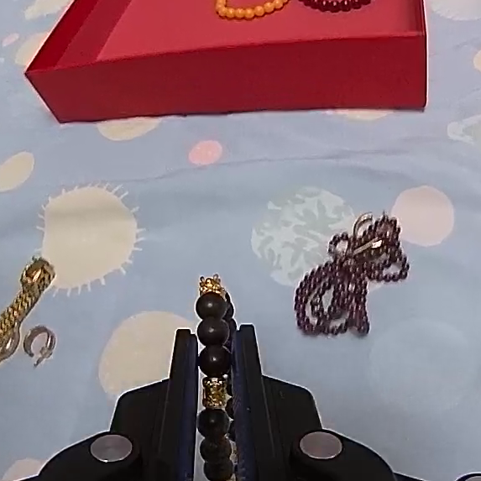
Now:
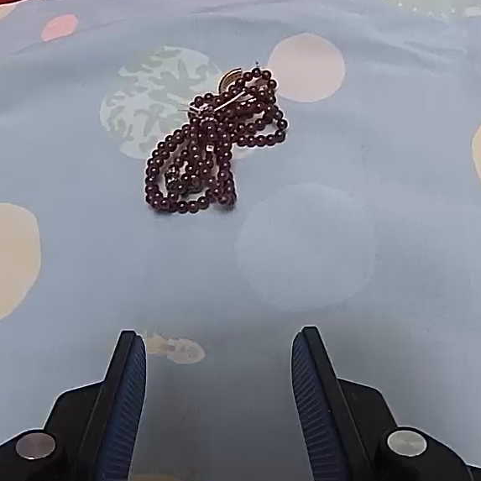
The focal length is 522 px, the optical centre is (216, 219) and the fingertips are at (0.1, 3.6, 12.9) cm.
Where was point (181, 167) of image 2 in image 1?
[325, 297]
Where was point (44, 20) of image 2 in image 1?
[190, 143]
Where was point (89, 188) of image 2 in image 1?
[242, 305]
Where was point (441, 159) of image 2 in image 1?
out of view
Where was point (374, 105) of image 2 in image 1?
[477, 250]
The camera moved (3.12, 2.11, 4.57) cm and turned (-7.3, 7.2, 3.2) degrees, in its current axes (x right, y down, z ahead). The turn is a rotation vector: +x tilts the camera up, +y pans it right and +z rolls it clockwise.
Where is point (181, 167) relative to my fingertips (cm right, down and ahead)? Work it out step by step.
Match in image 1: (325, 297)
Lens distortion: small
Without the rotation = (325, 297) rotated by (7.3, -7.2, -3.2) degrees = (259, 225)
Parallax in x = 259 - 181 = 78 px
Pixels from centre = 259 - 216 = 43 px
Depth = (focal length × move right - pixels from centre × move ahead) / parallax = (522 × 3.12 - 43 × 4.57) / 78 = (1628.64 - 196.51) / 78 = 1432.13 / 78 = 18.4 cm
Right of the camera = (x - centre x) × depth / focal length = (181 - 216) × 18.4 / 522 = -1.2 cm
Down from the camera = (y - centre y) × depth / focal length = (167 - 219) × 18.4 / 522 = -1.8 cm
From the fingertips = (right, down, depth) - fingertips = (-1.2, -1.8, 18.4) - (0.1, 3.6, 12.9) = (-1.3, -5.4, 5.5) cm
Between the fingers? no
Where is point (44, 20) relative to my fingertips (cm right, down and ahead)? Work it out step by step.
Match in image 1: (190, 143)
Lens distortion: too large to triangulate
Depth ≈ 24.0 cm
Right of the camera ≈ -8.6 cm
Down from the camera ≈ -10.1 cm
From the fingertips = (right, down, depth) - fingertips = (-8.6, -10.1, 24.0) - (0.1, 3.6, 12.9) = (-8.7, -13.7, 11.1) cm
Between the fingers? no
